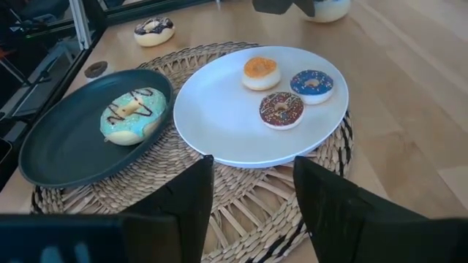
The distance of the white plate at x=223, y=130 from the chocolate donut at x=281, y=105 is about 7.0 cm.
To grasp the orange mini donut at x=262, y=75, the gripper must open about 4.5 cm.
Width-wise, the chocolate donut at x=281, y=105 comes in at 4.6 cm.
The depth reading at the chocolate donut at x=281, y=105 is 26.1 cm.
